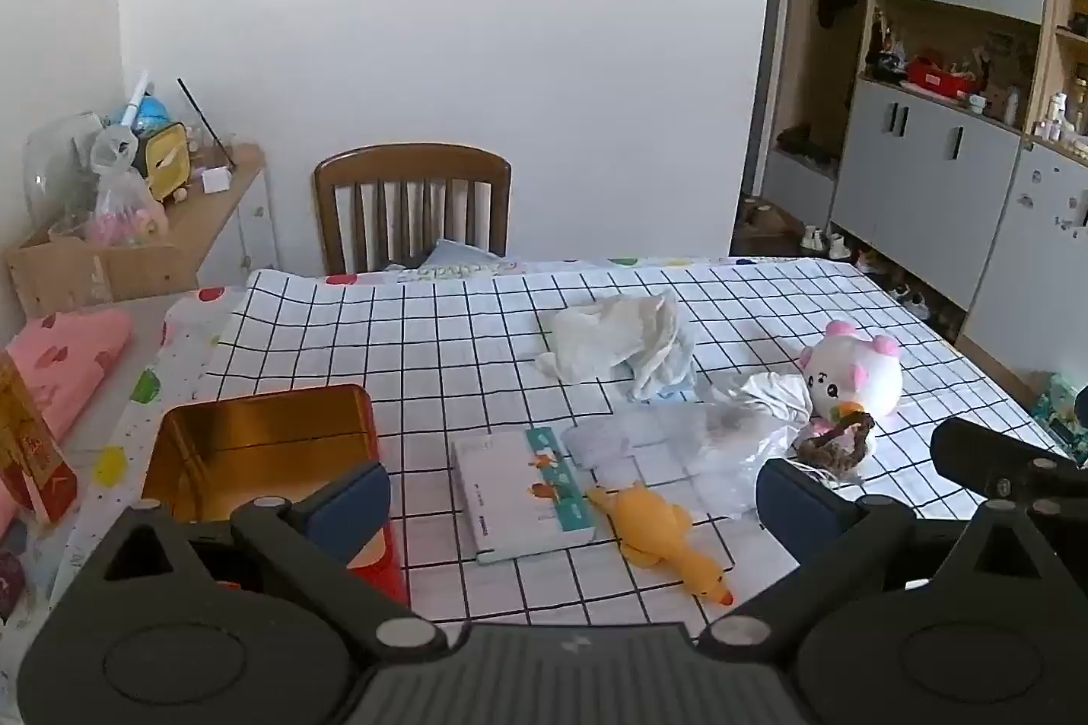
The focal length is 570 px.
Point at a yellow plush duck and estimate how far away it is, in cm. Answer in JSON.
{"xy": [657, 534], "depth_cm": 37.9}
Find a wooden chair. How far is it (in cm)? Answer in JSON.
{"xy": [411, 201], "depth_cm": 128.8}
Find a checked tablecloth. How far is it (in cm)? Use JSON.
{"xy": [427, 339], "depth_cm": 60.3}
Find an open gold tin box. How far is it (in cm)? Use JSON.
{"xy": [259, 453], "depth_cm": 42.6}
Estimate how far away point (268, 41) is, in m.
1.02
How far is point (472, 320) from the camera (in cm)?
64.2
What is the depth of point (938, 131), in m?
1.99
